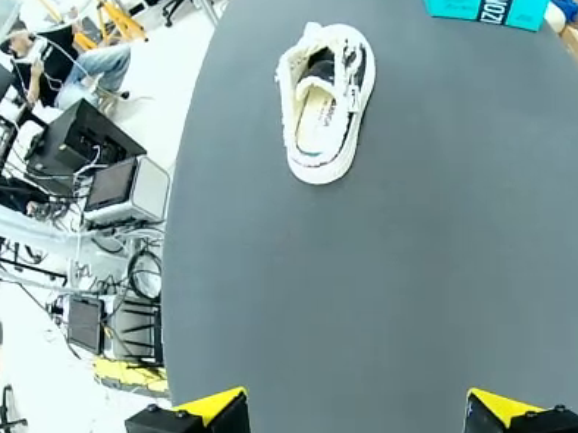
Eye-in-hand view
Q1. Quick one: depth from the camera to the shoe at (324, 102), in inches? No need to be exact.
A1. The shoe at (324, 102) sits about 15 in away.

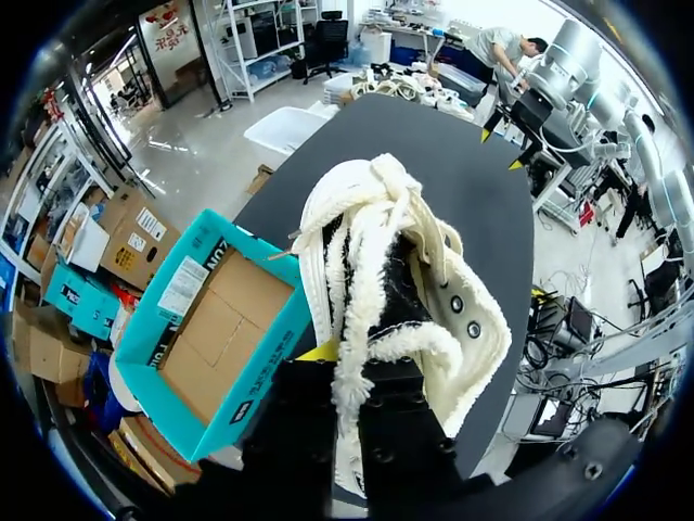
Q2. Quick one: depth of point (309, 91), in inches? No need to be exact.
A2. Point (309, 91) sits about 93 in away.

